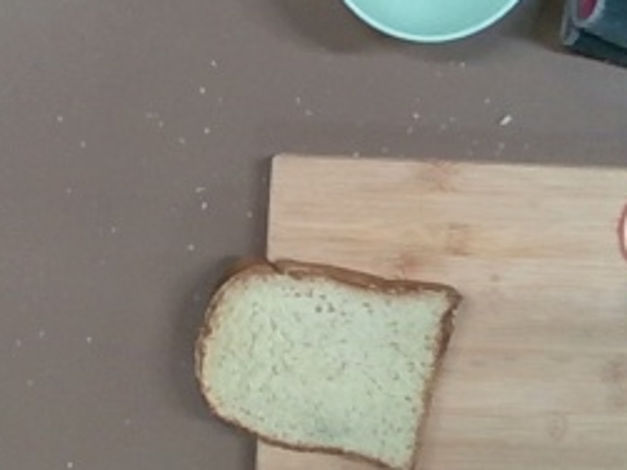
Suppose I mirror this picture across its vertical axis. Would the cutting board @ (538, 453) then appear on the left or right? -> left
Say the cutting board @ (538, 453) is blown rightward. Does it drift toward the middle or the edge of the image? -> the edge
